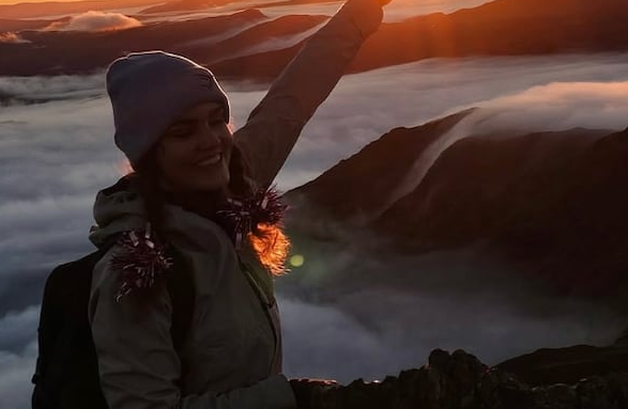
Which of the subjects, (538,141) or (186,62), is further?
(538,141)

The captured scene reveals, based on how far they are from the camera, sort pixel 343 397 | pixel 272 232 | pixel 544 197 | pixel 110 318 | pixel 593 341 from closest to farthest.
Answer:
pixel 110 318 → pixel 272 232 → pixel 343 397 → pixel 593 341 → pixel 544 197

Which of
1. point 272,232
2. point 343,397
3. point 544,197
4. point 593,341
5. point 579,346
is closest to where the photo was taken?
point 272,232

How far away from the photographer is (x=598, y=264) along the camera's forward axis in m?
62.0

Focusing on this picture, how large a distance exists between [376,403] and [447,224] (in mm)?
68855

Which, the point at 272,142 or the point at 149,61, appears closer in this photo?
the point at 149,61

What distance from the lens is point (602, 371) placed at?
25.5m

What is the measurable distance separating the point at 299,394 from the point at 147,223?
1.46 m

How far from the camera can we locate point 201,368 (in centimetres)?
342

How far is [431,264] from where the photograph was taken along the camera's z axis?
80.1 meters

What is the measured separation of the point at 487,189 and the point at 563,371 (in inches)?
1842

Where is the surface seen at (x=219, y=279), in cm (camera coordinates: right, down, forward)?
(-41, 32, 335)

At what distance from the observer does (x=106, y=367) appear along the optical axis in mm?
3159

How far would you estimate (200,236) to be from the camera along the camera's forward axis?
3.39m

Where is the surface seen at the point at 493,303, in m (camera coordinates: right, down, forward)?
(17.66, 9.77, 75.77)

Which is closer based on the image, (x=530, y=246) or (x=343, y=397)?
(x=343, y=397)

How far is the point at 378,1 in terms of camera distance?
542 centimetres

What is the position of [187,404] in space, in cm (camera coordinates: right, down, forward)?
(-54, 85, 330)

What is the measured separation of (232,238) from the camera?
3.59 metres

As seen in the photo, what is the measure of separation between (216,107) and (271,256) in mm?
896

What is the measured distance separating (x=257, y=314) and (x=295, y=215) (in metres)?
75.2

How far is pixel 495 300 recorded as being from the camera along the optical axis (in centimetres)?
7495

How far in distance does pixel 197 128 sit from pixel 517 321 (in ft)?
244
